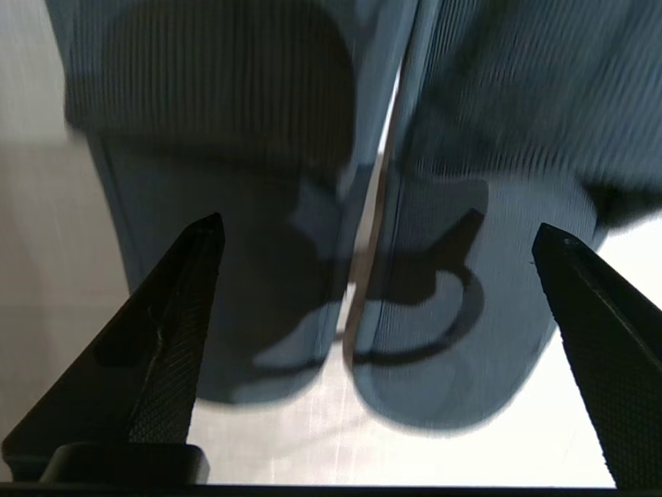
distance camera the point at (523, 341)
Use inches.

6.9 inches.

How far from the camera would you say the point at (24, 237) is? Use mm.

156 millimeters.

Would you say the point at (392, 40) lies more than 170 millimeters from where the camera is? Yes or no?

No.

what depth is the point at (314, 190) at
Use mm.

148 millimeters.

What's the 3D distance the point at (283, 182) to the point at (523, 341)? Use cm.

11.4 centimeters.

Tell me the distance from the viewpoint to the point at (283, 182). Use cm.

14.6 centimeters.

